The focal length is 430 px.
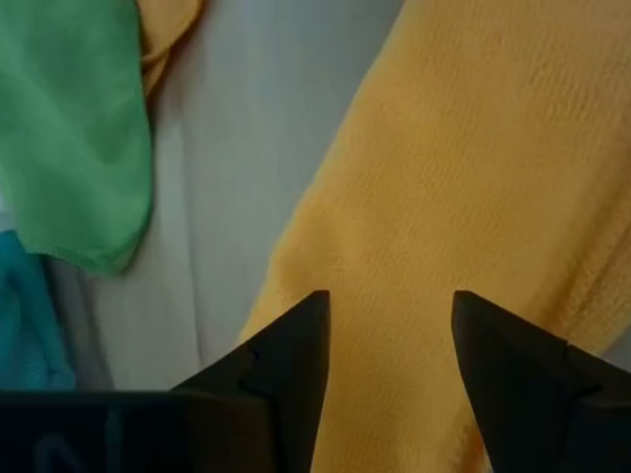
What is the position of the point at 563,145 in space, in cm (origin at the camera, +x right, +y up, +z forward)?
(6.4, 2.4, 10.4)

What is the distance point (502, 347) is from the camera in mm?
74

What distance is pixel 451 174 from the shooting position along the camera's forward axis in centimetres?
12.0

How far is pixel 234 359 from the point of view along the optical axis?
0.068 metres

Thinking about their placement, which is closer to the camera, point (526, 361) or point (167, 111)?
point (526, 361)

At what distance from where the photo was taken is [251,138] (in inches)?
7.47

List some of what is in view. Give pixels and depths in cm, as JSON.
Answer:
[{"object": "folded orange towel", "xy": [462, 172], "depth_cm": 11.9}]

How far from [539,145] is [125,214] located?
0.191m

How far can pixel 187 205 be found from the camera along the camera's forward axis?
0.673ft

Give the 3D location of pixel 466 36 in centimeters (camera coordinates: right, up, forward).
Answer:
(4.3, 5.7, 11.7)

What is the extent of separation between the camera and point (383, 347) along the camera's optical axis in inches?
5.10

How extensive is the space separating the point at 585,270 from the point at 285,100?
0.434 ft

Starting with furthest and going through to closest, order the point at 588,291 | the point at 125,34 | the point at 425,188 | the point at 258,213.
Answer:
1. the point at 125,34
2. the point at 258,213
3. the point at 425,188
4. the point at 588,291

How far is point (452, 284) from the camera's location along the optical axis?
0.120 m

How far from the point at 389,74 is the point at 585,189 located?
67 millimetres

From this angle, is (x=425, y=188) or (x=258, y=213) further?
(x=258, y=213)

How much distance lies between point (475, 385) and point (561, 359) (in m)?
0.026

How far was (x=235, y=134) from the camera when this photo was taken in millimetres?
195
